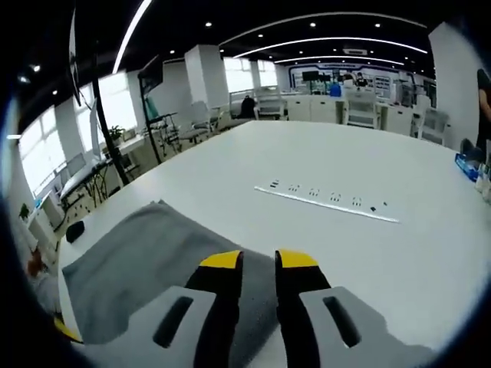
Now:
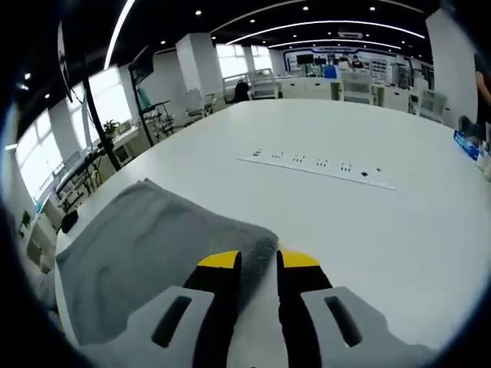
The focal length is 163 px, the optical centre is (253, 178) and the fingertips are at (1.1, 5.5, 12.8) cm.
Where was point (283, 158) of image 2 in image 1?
[299, 191]
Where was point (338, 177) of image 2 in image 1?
[347, 211]
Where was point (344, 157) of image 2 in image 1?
[353, 191]
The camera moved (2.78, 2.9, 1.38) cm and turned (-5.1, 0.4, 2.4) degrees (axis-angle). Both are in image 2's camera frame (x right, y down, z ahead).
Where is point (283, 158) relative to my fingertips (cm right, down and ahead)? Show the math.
In image 1: (299, 191)
Lens distortion: small
Without the rotation = (299, 191) rotated by (5.1, -0.4, -2.4) degrees = (298, 175)
Parallax in y = 175 − 158 = 17 px
Pixels from centre = 175 − 178 = -3 px
Depth = (focal length × move down − pixels from centre × move ahead) ÷ parallax = (163 × 2.9 − (-3) × 1.38) ÷ 17 = (472.7 − (-4.14)) ÷ 17 = 476.84 ÷ 17 = 28.0 cm
Right of the camera ≈ 5.3 cm
Down from the camera ≈ -3.6 cm
From the fingertips = (right, down, depth) − fingertips = (5.3, -3.6, 28.0) − (1.1, 5.5, 12.8) = (4.2, -9.1, 15.2) cm
Between the fingers? no
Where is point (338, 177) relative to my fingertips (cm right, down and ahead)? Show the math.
In image 1: (347, 211)
Lens distortion: too large to triangulate
Depth by eye ≈ 21.7 cm
Right of the camera ≈ 12.6 cm
Down from the camera ≈ -0.2 cm
From the fingertips = (right, down, depth) − fingertips = (12.6, -0.2, 21.7) − (1.1, 5.5, 12.8) = (11.5, -5.7, 8.9) cm
Between the fingers? no
